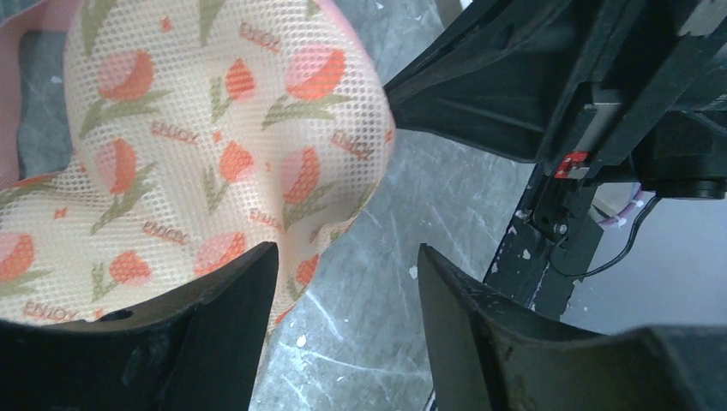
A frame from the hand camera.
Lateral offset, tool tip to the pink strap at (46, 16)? left: 17.4 centimetres
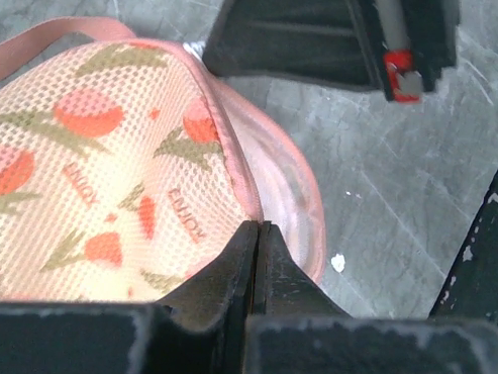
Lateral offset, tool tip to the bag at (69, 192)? left: 9.1 centimetres
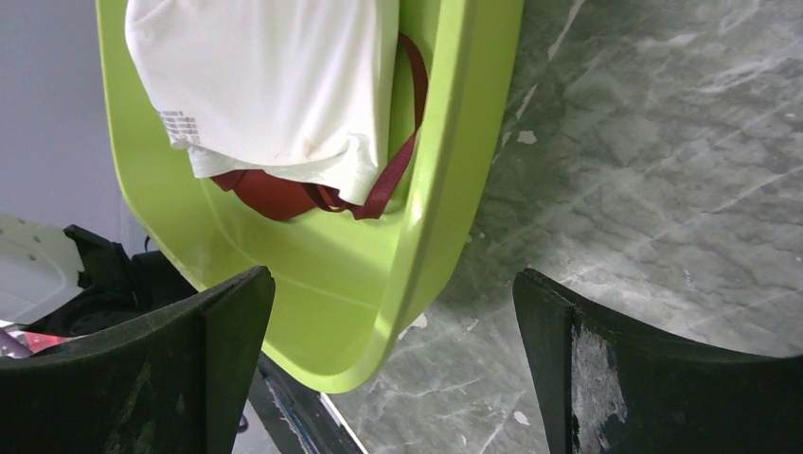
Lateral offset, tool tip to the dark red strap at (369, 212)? left: 1.7 centimetres
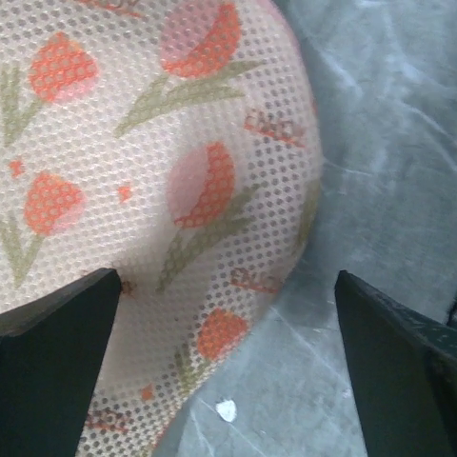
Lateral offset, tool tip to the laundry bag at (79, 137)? left: 4.9 centimetres
